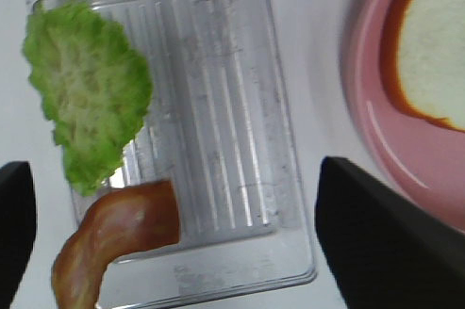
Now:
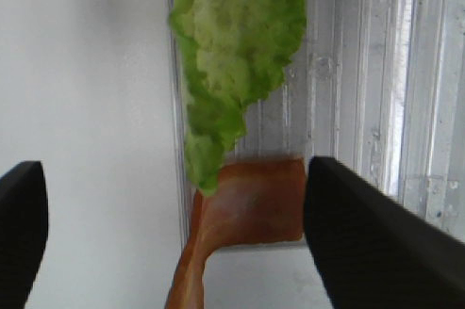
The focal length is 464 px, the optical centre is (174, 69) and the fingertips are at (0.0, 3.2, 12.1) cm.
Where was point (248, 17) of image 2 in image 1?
[112, 85]
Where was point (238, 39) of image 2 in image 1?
[107, 99]
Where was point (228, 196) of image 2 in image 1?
[122, 214]
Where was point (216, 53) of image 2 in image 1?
[91, 109]
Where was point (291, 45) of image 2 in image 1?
[145, 101]
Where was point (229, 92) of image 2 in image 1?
[106, 136]
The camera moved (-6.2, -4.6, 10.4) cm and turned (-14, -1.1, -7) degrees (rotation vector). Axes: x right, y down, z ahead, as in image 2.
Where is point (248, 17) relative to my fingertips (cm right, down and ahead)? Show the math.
In image 1: (112, 85)
Lens distortion: small
With the camera's turn undone = (112, 85) rotated by (14, 1.1, 7) degrees = (125, -37)
Disparity in x = 125 − 248 = -123 px
Pixels from centre = 125 − 174 = -49 px
Depth = (focal length × move right − pixels from centre × move ahead) ÷ disparity = (464 × (-6.2) − (-49) × 10.4) ÷ (-123) = (-2876.8 − (-509.6)) ÷ (-123) = -2367.2 ÷ (-123) = 19.2 cm
Right of the camera = (x − centre x) × depth ÷ focal length = (248 − 174) × 19.2 ÷ 464 = 3.1 cm
Down from the camera = (y − centre y) × depth ÷ focal length = (17 − 69) × 19.2 ÷ 464 = -2.2 cm
From the fingertips = (right, down, depth) − fingertips = (3.1, -2.2, 19.2) − (0.0, 3.2, 12.1) = (3.1, -5.4, 7.1) cm
Between the fingers? no
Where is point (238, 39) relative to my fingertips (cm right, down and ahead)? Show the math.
In image 1: (107, 99)
Lens distortion: small
With the camera's turn undone = (107, 99) rotated by (14, 1.1, 7) degrees = (119, -23)
Disparity in x = 119 − 238 = -119 px
Pixels from centre = 119 − 174 = -55 px
Depth = (focal length × move right − pixels from centre × move ahead) ÷ disparity = (464 × (-6.2) − (-55) × 10.4) ÷ (-119) = (-2876.8 − (-572)) ÷ (-119) = -2304.8 ÷ (-119) = 19.4 cm
Right of the camera = (x − centre x) × depth ÷ focal length = (238 − 174) × 19.4 ÷ 464 = 2.7 cm
Down from the camera = (y − centre y) × depth ÷ focal length = (39 − 69) × 19.4 ÷ 464 = -1.3 cm
From the fingertips = (right, down, depth) − fingertips = (2.7, -1.3, 19.4) − (0.0, 3.2, 12.1) = (2.7, -4.5, 7.3) cm
Between the fingers? no
